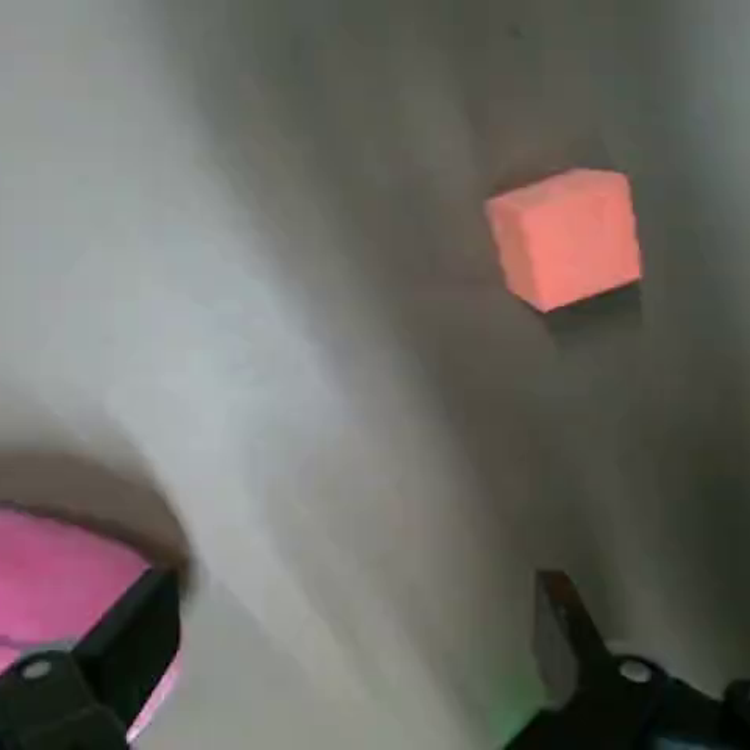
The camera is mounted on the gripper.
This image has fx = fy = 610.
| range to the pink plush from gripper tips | 10.0 inches |
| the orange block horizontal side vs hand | right |
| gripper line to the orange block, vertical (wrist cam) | 4.2 inches up |
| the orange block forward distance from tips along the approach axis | 7.6 inches |
